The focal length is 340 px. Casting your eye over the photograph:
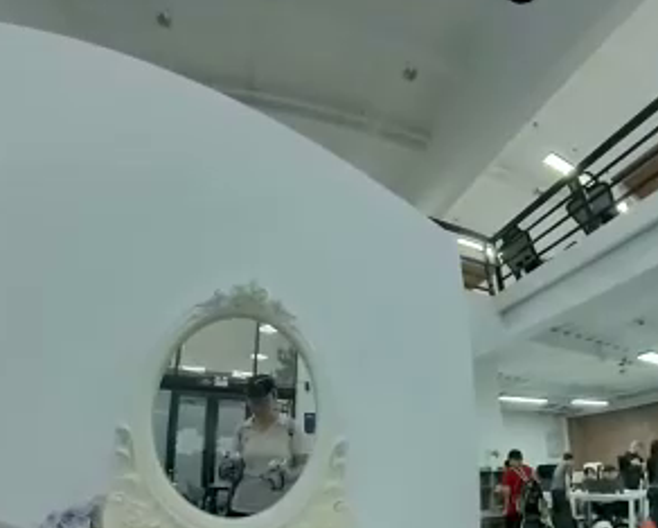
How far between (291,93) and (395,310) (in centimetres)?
449.0

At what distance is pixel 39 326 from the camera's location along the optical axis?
0.80 m

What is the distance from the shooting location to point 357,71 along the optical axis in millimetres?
4488

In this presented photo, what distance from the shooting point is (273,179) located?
4.222 feet

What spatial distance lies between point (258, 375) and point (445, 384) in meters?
0.62

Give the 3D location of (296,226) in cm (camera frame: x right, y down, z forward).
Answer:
(-11.0, -12.8, 118.9)

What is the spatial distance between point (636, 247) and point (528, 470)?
9.275 feet

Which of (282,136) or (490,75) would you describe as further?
(490,75)

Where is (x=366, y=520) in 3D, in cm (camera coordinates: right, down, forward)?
(10.4, 67.9, 73.4)

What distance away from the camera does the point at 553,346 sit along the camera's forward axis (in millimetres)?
3306

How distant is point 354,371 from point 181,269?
1.968ft

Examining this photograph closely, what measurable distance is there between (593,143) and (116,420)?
19.876 ft

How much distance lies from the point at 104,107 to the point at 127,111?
4.55 inches

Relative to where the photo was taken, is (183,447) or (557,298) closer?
(183,447)

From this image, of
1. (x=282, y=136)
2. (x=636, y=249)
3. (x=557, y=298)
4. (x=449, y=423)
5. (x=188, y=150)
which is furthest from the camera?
(x=557, y=298)

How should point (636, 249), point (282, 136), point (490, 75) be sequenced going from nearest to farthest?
point (282, 136)
point (636, 249)
point (490, 75)

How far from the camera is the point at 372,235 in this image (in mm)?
1284

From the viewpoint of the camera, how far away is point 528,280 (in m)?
3.11

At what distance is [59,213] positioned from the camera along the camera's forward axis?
1003 millimetres

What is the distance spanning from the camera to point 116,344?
822 mm

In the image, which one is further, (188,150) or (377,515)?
(188,150)

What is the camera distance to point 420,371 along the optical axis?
3.420 feet

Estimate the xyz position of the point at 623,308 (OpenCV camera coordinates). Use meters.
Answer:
(2.687, 0.213, 2.571)
